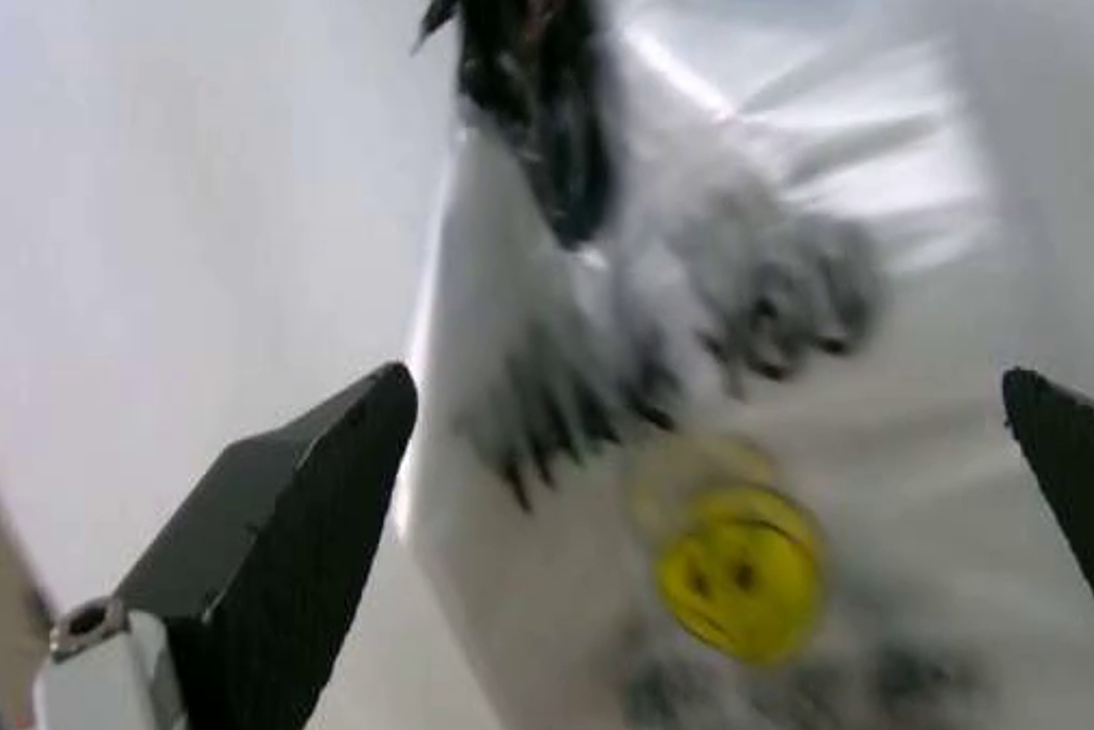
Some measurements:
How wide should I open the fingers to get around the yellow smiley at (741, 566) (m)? Around 0.077 metres across.
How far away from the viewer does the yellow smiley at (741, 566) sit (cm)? About 34.6 centimetres.
